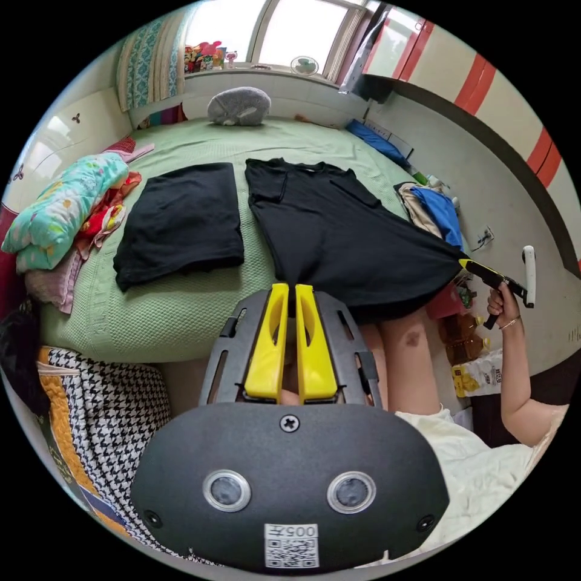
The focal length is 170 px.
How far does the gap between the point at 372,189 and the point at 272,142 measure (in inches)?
23.74

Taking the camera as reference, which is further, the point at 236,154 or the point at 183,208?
the point at 236,154

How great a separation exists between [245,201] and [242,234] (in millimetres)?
127

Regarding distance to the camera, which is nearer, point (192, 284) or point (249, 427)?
point (249, 427)

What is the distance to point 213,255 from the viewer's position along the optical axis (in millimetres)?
333

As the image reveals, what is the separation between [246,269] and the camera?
1.302 ft

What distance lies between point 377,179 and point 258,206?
2.362 feet

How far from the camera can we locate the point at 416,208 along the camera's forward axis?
1.799 ft

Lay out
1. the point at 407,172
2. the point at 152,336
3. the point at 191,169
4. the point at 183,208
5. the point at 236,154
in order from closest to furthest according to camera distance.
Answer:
1. the point at 152,336
2. the point at 183,208
3. the point at 191,169
4. the point at 236,154
5. the point at 407,172

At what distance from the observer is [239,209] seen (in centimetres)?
44.5

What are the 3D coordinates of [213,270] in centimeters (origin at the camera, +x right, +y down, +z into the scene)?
(-18.6, -5.9, 37.5)

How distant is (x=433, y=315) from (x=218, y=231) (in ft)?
4.987

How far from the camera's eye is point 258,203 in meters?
0.444

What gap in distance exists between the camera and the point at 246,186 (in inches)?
19.30

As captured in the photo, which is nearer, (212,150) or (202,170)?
(202,170)

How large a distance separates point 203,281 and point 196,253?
64 millimetres

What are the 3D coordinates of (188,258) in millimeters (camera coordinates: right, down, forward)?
(-224, -78, 322)

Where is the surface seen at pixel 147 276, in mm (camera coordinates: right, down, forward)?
(-329, -42, 303)

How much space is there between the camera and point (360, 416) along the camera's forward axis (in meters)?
0.049

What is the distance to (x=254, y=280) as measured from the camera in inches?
15.42

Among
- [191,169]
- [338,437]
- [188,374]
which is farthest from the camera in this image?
[188,374]

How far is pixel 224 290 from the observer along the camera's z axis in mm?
366

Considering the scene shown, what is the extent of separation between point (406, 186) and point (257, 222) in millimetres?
707
